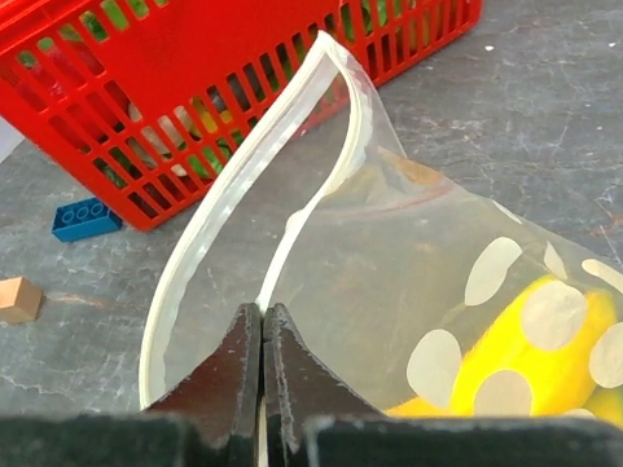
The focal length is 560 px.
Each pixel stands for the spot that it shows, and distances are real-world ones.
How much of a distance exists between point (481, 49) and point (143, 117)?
1.042 feet

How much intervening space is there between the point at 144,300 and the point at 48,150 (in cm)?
14.7

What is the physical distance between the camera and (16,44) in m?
0.32

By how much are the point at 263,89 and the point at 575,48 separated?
0.896 ft

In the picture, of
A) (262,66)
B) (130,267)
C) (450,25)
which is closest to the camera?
(262,66)

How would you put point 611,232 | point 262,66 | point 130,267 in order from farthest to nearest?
point 130,267 > point 262,66 > point 611,232

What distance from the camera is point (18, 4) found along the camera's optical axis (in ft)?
1.01

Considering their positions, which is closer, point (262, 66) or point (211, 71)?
point (211, 71)

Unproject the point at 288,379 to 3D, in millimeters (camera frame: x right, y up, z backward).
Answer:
(-4, -24, -92)

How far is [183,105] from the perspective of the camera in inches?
16.69

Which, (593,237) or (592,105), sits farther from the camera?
(592,105)

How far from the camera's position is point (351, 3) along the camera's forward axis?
445 mm

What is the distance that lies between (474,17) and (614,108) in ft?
0.51

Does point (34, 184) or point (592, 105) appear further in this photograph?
point (34, 184)

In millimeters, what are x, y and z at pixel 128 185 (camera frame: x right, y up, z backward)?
(-150, 39, -450)

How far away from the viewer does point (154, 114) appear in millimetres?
414

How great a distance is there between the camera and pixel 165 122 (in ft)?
1.42

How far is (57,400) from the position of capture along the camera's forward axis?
429 millimetres

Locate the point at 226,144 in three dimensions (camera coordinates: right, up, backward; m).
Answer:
(-0.074, 0.076, -0.480)

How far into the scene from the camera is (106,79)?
37.3cm

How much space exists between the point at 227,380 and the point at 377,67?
0.46 metres

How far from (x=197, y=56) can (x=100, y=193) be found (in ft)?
0.45

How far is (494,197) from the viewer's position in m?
0.43
